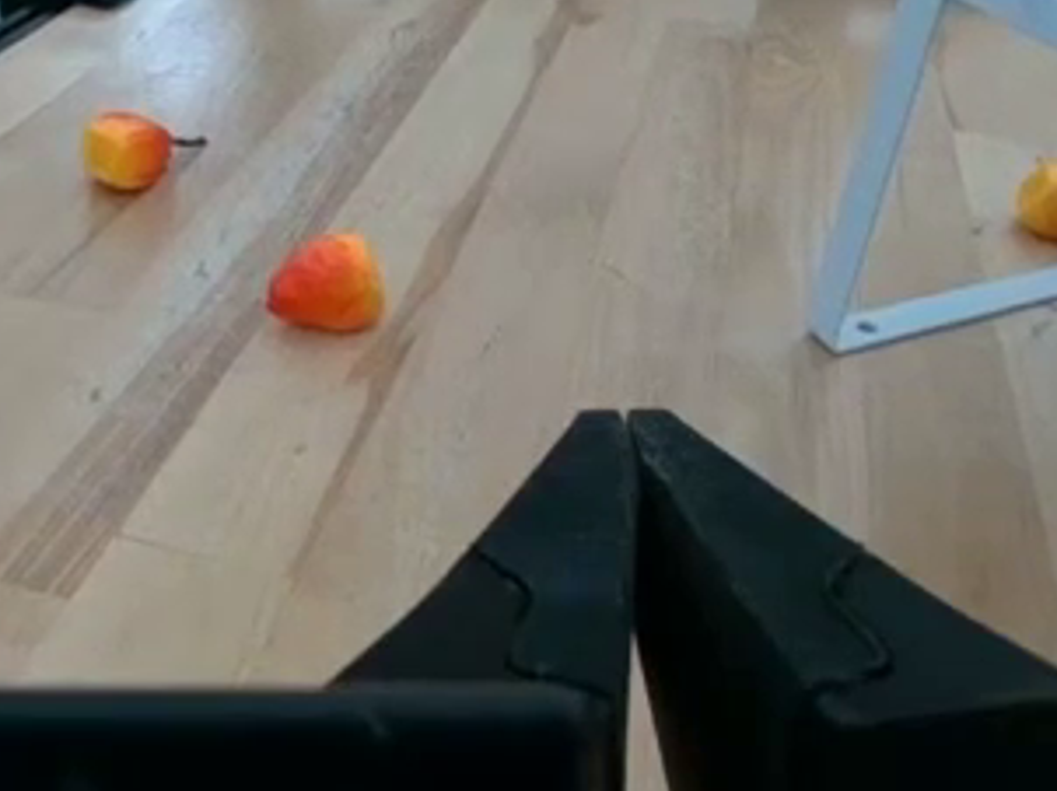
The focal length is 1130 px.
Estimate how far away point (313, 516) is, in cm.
28.9
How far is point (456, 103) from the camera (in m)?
0.50
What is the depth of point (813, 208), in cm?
44.8
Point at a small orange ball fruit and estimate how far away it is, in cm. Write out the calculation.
Pixel: (330, 295)
Edges: (271, 283), (379, 283)
Size in pixels = 379 - 271 = 108 px
Physical size ~ 3.3 cm
Depth = focal length * physical size / size in pixels = 1130 * 3.3 / 108 = 34.5 cm
